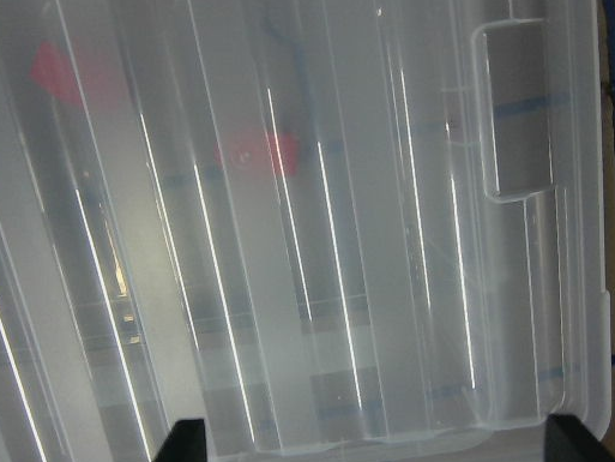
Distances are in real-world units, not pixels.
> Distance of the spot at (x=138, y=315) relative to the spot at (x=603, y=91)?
38.8 centimeters
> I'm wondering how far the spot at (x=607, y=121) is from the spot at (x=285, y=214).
About 28.1 centimeters.
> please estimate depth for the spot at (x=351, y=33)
31.6 centimeters from the camera.
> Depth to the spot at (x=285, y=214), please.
Its depth is about 34.5 centimeters.
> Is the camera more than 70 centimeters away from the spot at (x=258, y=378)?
nope
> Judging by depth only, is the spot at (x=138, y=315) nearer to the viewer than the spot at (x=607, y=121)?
yep
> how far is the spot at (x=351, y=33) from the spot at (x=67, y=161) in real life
Estimated: 18.5 centimeters.
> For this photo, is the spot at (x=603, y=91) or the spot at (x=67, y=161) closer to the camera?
the spot at (x=67, y=161)
